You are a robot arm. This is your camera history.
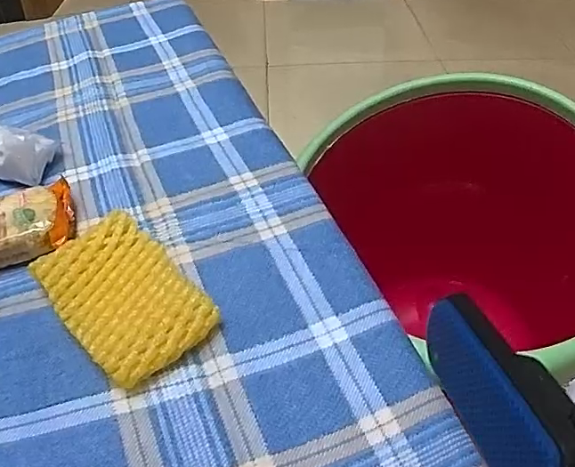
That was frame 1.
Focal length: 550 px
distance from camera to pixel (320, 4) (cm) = 173.1
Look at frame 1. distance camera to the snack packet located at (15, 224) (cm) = 24.5
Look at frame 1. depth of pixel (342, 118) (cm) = 38.8
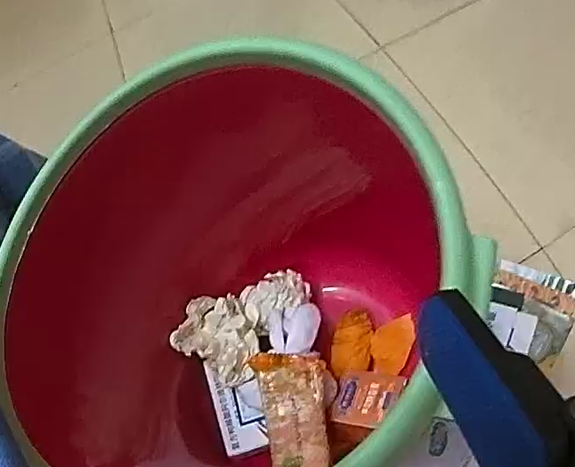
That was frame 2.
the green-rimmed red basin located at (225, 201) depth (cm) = 38.1
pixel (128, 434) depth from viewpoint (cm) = 34.7
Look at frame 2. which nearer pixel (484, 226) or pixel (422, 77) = pixel (484, 226)
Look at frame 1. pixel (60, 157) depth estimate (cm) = 31.4
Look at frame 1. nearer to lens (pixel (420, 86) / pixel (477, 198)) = pixel (420, 86)
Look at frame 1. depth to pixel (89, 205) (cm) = 28.4
